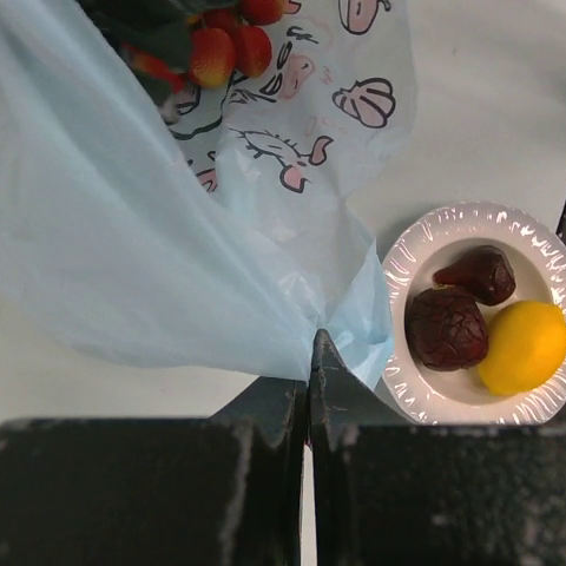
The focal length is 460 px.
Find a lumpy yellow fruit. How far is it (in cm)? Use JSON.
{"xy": [528, 335], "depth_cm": 36.8}
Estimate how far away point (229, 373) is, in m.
0.384
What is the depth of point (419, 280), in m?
0.406
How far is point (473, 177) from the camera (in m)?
0.441
